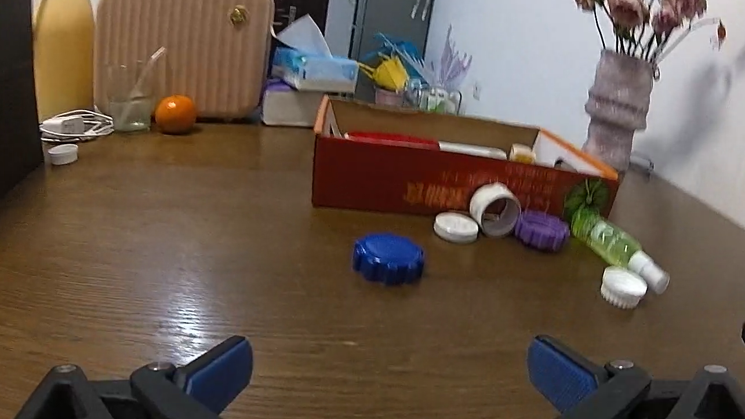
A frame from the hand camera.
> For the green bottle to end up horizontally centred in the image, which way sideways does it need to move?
Left.
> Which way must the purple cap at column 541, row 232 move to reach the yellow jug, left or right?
Left.
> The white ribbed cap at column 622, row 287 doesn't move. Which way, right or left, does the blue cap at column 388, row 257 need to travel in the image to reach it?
Right.
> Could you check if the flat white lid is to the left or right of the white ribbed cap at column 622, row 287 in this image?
Left.
